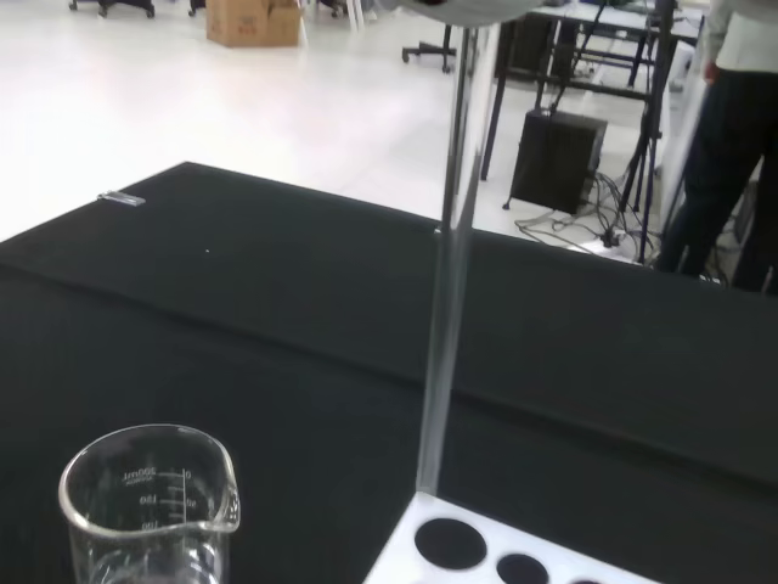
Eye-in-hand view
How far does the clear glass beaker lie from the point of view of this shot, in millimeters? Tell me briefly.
Roughly 352 millimeters from the viewpoint.
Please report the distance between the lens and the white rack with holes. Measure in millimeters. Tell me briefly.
Around 417 millimeters.
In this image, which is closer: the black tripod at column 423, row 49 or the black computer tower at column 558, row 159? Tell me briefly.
The black computer tower.
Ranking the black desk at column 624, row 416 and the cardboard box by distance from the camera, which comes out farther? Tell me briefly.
The cardboard box is further away.
